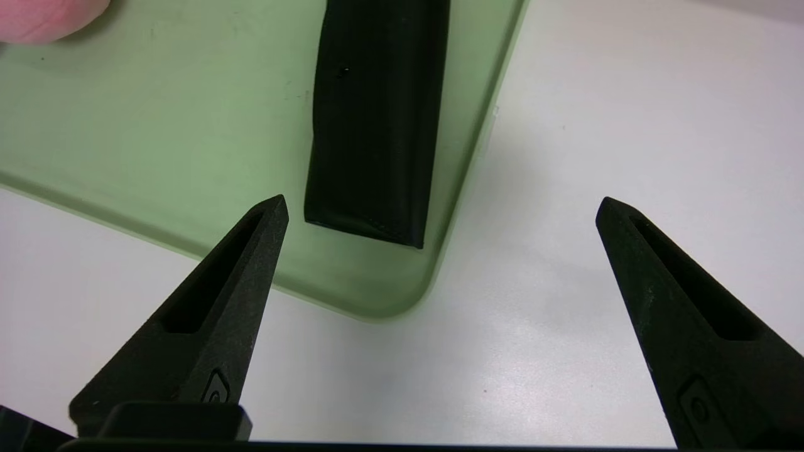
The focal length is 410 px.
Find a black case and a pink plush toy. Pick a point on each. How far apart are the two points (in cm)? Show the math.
Black case: at (384, 35), depth ≈ 20.0 cm
Pink plush toy: at (38, 21), depth ≈ 21.4 cm
Difference across the image ≈ 18.4 cm
Depth difference = 21.4 − 20.0 = 1.4 cm
Total distance = √(difference across the image² + depth difference²) = √(18.4² + 1.4²) = 18.5 cm
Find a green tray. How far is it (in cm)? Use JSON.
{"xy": [157, 107], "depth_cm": 25.7}
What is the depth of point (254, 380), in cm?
25.0
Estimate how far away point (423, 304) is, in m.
0.24
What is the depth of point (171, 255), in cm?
25.7
